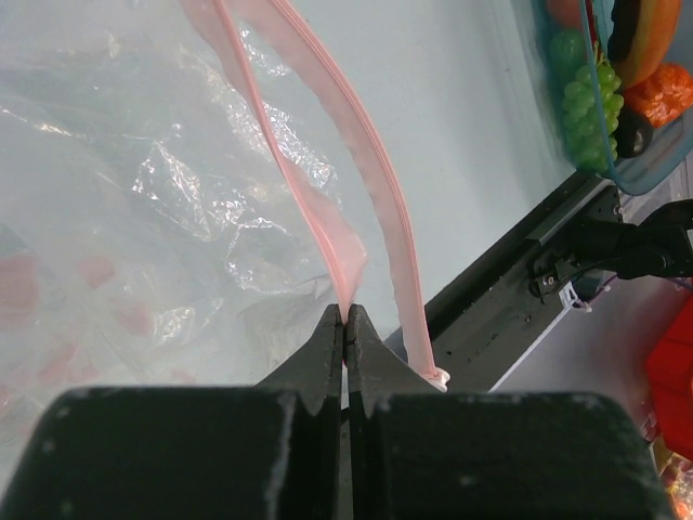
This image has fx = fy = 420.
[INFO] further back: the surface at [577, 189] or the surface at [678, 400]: the surface at [678, 400]
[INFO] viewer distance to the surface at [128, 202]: 28.4 cm
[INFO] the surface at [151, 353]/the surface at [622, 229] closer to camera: the surface at [151, 353]
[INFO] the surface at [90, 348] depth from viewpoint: 28.4 cm
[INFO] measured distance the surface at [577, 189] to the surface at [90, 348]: 58.1 cm
